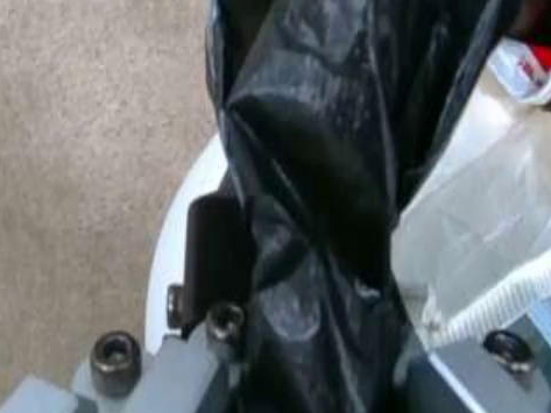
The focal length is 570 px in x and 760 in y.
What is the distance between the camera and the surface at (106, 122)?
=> About 22.5 inches
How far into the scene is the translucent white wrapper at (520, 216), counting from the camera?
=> About 6.7 inches
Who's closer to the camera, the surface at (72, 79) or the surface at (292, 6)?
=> The surface at (292, 6)
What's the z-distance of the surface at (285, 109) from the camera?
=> About 3.5 inches
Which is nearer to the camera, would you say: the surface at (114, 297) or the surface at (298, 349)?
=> The surface at (298, 349)
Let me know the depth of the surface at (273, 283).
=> About 3.6 inches
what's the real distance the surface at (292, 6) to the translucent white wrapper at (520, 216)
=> About 4.2 inches
